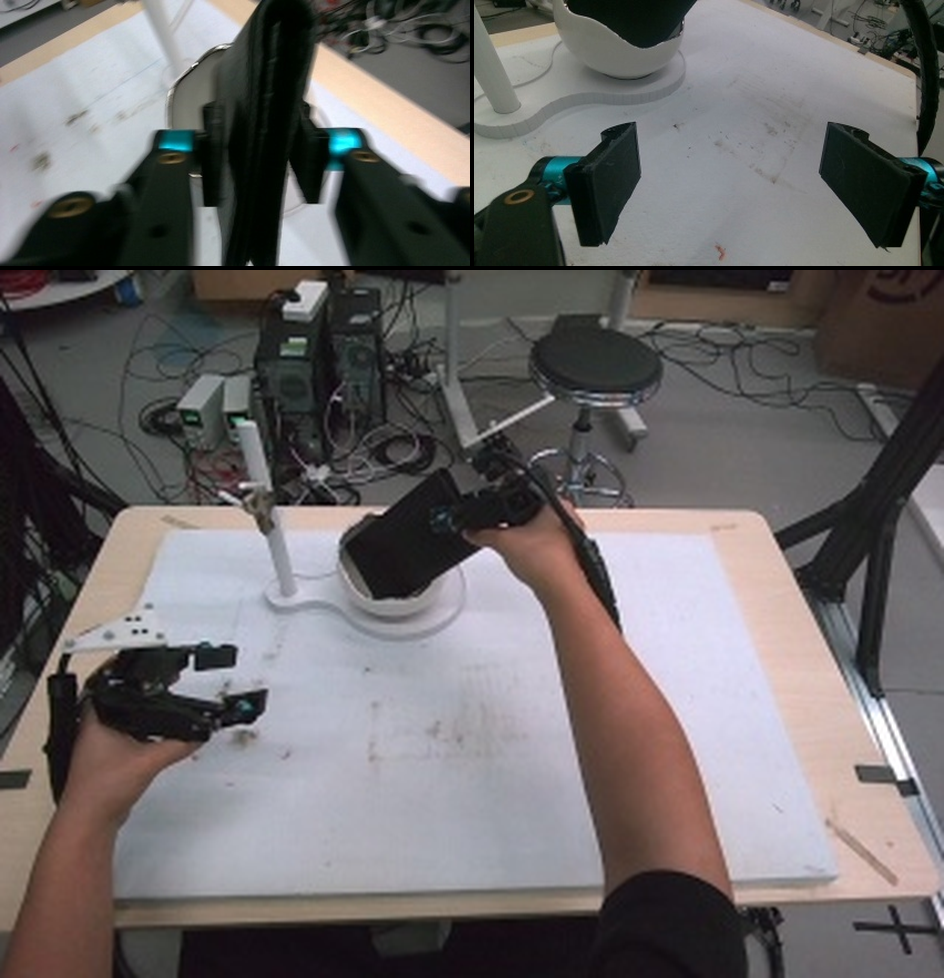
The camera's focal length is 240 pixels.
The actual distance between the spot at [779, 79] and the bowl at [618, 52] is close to 25.6 centimetres.
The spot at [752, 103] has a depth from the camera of 33.0 centimetres.
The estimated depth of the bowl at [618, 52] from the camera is 23.8 centimetres.
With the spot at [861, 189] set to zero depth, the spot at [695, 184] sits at 14.5 centimetres.
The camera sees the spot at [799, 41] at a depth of 53.1 centimetres.
